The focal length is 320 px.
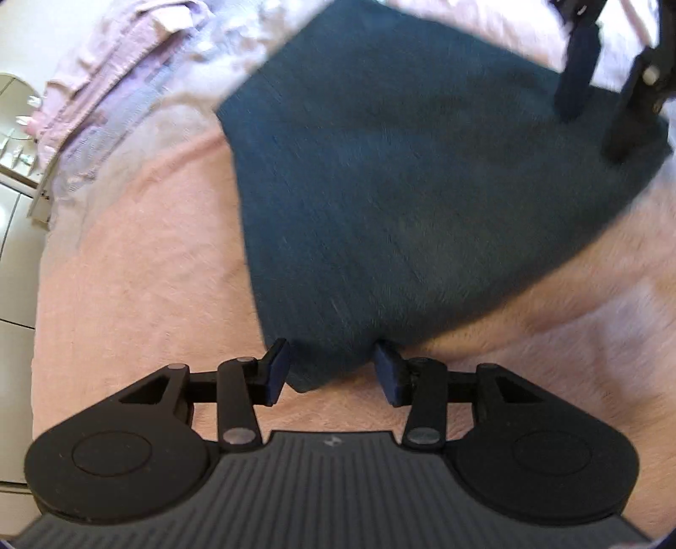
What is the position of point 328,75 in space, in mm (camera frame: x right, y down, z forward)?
(-3, -145, 197)

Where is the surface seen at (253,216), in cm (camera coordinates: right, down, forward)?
(-5.5, -3.9, 20.8)

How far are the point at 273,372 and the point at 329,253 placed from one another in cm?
8.3

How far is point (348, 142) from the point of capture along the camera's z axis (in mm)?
181

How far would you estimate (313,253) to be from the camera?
17.7 cm

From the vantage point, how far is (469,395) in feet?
0.283

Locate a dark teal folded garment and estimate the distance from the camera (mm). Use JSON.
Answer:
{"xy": [402, 190], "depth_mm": 157}

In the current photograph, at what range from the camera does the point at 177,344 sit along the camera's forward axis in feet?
0.799

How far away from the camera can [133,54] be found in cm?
51.7

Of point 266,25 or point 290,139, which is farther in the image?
point 266,25

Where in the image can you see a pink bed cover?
[140, 295]

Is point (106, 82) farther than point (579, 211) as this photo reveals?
Yes

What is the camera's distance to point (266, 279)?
0.190 m

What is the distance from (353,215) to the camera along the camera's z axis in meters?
0.169

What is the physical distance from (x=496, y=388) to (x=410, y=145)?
0.434ft

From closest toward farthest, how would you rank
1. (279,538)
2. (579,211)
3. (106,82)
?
(279,538)
(579,211)
(106,82)

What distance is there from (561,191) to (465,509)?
0.472ft

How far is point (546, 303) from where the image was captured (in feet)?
0.429

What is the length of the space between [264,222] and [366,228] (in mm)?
73
